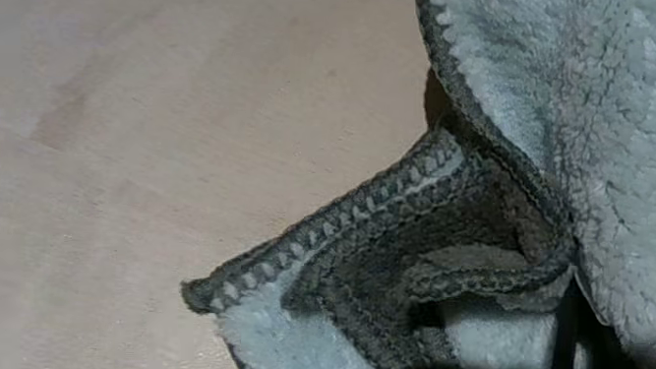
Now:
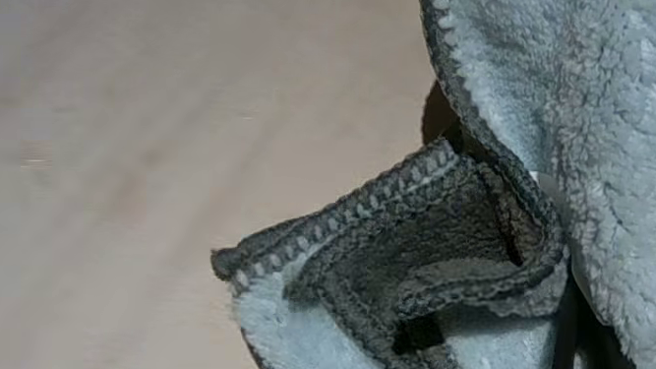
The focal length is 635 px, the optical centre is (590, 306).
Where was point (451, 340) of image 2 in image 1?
moved
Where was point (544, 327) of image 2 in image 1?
moved
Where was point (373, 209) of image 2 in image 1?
moved
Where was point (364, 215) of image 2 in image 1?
moved
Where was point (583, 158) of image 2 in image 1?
moved
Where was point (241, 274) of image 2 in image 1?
moved
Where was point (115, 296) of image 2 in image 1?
out of view
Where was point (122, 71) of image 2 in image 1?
out of view
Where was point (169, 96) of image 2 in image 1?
out of view
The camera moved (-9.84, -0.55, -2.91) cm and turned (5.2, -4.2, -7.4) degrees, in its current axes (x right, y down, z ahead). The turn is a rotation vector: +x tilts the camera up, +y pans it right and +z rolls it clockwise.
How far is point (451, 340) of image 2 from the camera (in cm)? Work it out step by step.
Match in image 1: it moved, so can't triangulate
Estimated depth ~ 11.7 cm
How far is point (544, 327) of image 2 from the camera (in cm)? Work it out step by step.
Match in image 1: it moved, so can't triangulate
Estimated depth ~ 11.7 cm
